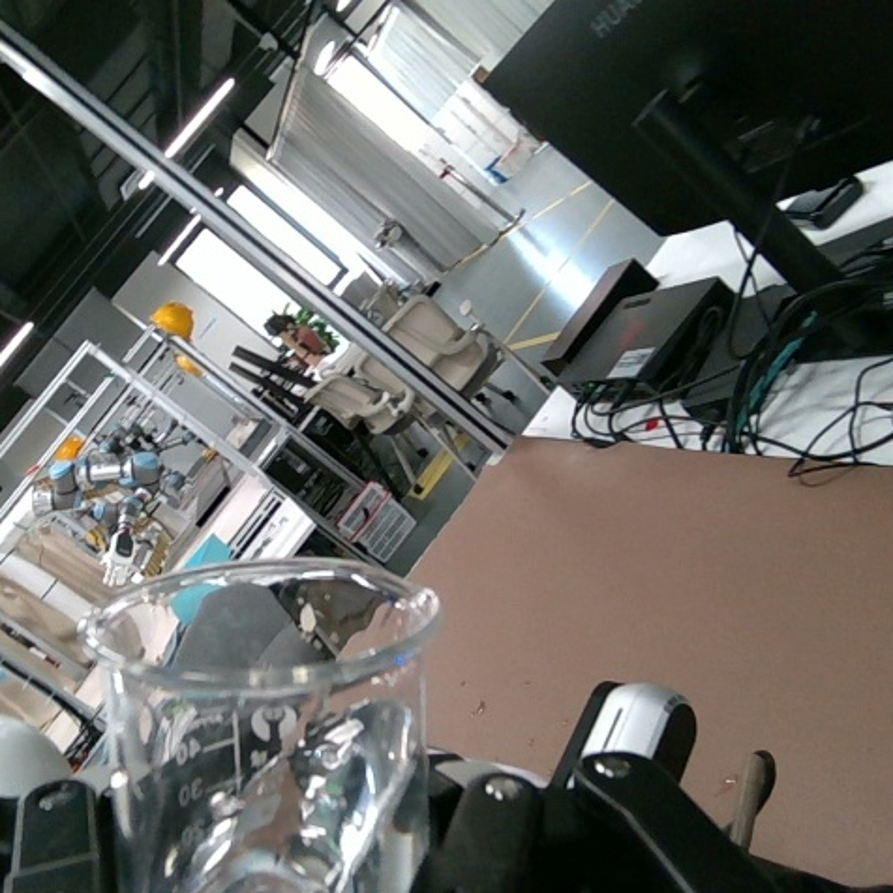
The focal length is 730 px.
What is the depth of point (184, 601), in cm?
13.4
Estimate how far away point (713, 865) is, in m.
0.086
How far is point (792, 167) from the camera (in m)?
0.707
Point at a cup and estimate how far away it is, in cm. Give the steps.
Location: (271, 745)
Opposite edges: (107, 728), (423, 728)
Span in the image = 423 - 107 = 316 px
True span ≈ 4.6 cm
Depth = focal length * true span / span in the image = 730 * 4.6 / 316 = 10.6 cm
